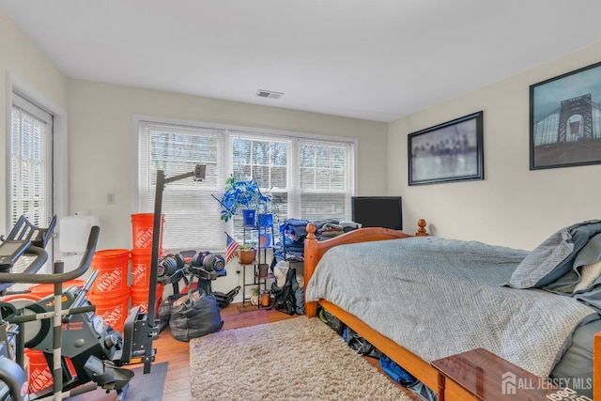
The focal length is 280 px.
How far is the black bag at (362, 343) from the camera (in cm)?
222.1
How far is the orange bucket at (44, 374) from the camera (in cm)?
165.3
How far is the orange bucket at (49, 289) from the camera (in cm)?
183.2
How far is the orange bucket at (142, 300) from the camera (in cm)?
259.2
